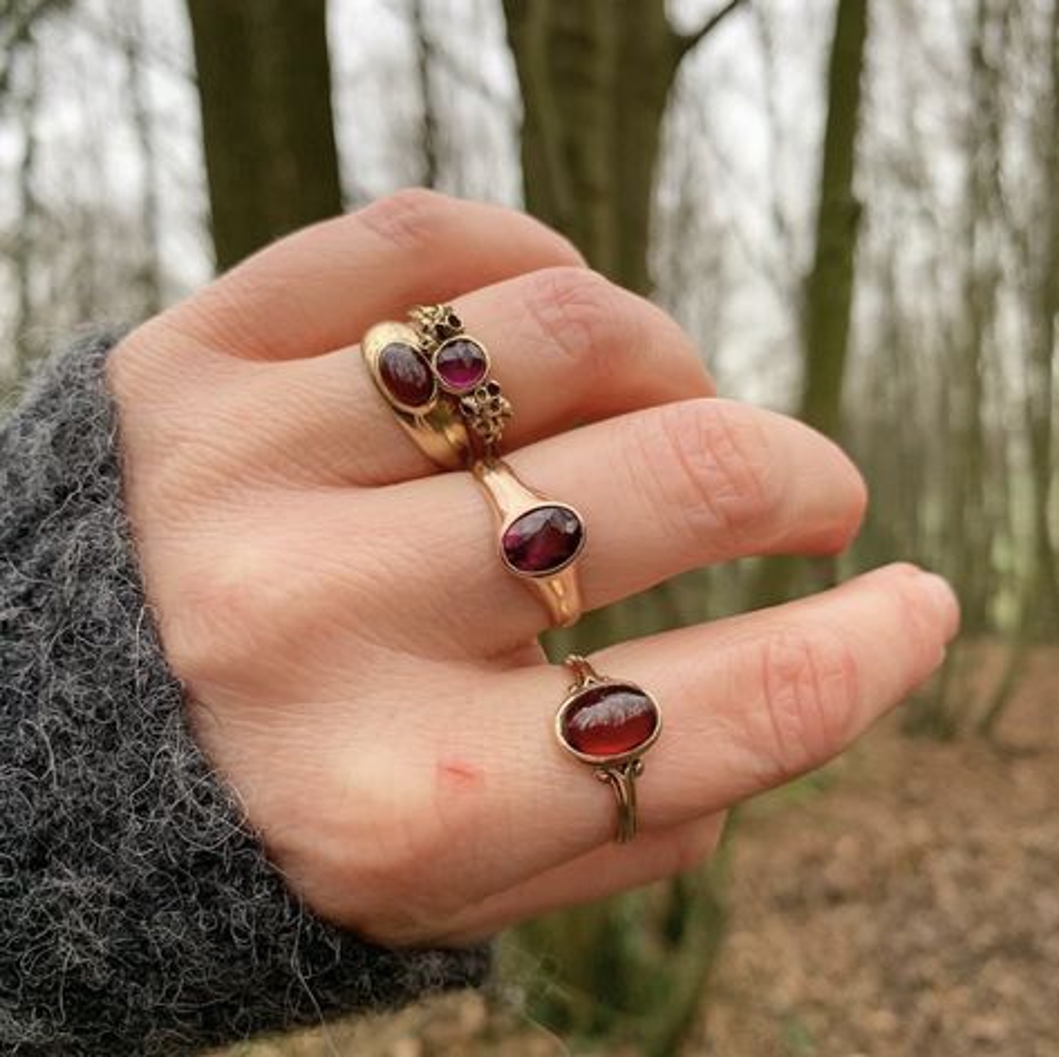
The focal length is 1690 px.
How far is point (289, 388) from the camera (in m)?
0.197
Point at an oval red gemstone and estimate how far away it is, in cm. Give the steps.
Location: (610, 719)
Endpoints: (560, 728), (657, 711)
Span in pixels = √((657 − 560)² + (728 − 711)²) = 98 px
Actual span ≈ 1.0 cm
Distance from the camera = focal length × actual span ÷ span in pixels = 1690 × 1.0 ÷ 98 = 17.2 cm
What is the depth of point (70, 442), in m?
0.196
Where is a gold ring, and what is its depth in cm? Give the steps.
Location: (610, 733)
Endpoints: (583, 657), (634, 836)
Span in pixels = √((634 − 583)² + (836 − 657)²) = 186 px
Actual span ≈ 2.0 cm
Distance from the camera = focal length × actual span ÷ span in pixels = 1690 × 2.0 ÷ 186 = 18.2 cm
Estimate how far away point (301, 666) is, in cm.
18.6
